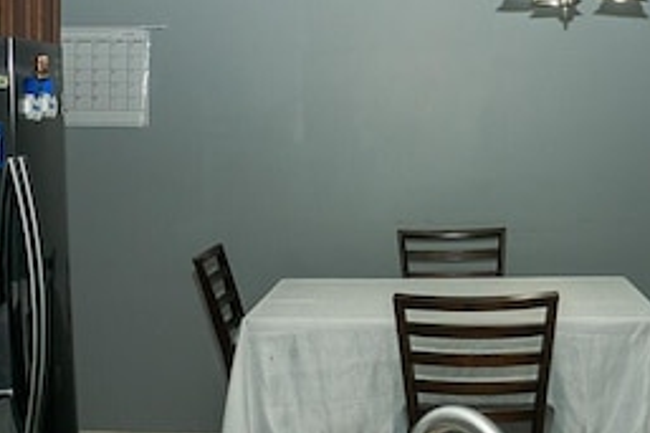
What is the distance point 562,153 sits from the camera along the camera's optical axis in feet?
14.6

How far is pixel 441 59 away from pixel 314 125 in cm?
64

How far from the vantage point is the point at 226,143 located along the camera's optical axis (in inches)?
181

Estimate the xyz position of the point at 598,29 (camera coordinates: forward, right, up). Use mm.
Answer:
(4396, 1215, 833)

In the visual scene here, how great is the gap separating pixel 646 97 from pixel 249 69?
1.77 m

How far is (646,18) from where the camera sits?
4370 millimetres

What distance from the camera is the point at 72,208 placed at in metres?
4.72

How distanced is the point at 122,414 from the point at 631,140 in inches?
102

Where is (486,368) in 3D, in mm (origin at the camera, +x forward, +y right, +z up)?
(3039, 488, -453)

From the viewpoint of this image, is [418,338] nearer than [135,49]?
Yes

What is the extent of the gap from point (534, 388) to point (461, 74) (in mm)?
1933

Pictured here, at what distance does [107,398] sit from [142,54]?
1.56 m

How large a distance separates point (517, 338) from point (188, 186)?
2.03 meters

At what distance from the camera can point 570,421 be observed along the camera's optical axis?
310cm

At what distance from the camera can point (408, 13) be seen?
4.47 m

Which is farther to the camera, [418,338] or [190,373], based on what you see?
[190,373]

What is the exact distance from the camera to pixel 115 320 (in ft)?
15.5

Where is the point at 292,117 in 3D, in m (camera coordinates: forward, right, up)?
(4.55, -0.14, 0.44)

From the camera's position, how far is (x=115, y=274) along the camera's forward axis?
4.69 meters

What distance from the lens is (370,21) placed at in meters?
4.48
